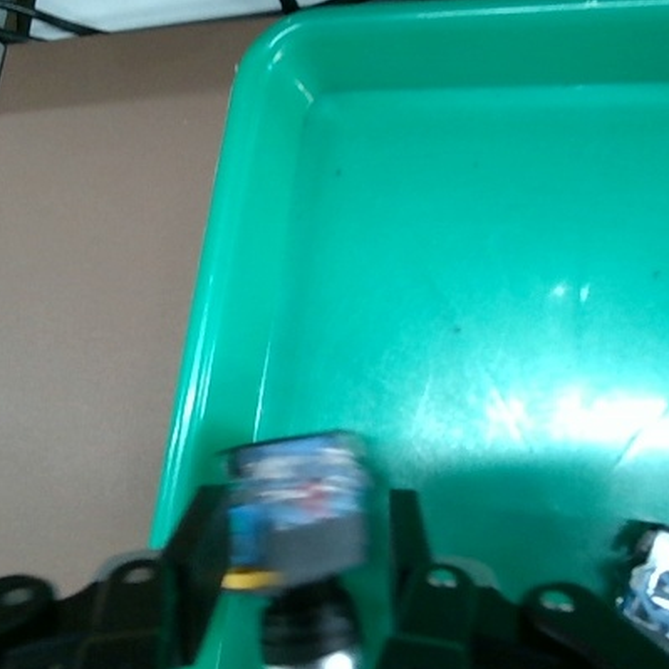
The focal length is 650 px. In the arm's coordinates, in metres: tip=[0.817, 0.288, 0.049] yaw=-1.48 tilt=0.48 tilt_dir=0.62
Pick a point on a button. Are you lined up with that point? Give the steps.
Button: pixel (300, 512)
Spot straight below the gripper: (324, 524)
Gap right in the image ≈ -0.007 m
Gap up in the image ≈ 0.004 m
Image right, in the arm's axes = (cos(yaw), sin(yaw)) = (cos(-1.48), sin(-1.48)) = (0.091, -0.996)
Image up, in the arm's axes = (-sin(yaw), cos(yaw)) = (0.996, 0.091)
Move = gap right × image right + gap up × image up = -0.007 × (0.091, -0.996) + 0.004 × (0.996, 0.091) = (0.003, 0.007) m
Target = tip + move = (0.817, 0.288) + (0.003, 0.007) = (0.820, 0.295) m
Length of the move = √(0.003² + 0.007²) = 0.008 m
Lined up (within 0.02 m)? 0.008 < 0.02, so yes
